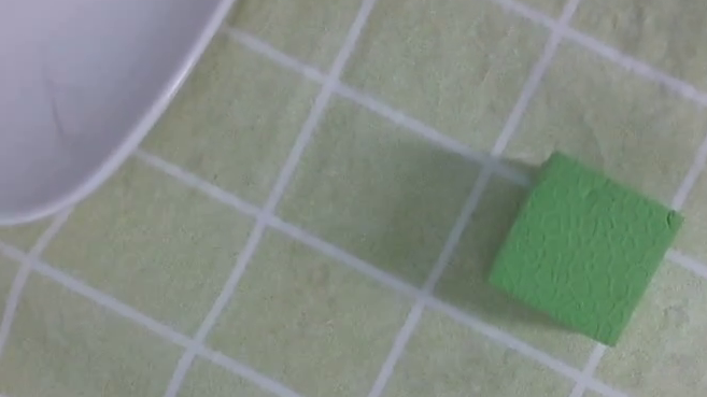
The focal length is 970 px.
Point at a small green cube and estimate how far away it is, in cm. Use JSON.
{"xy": [594, 232], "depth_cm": 22.8}
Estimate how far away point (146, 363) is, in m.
0.268
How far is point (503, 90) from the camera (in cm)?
26.3
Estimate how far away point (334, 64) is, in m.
0.265
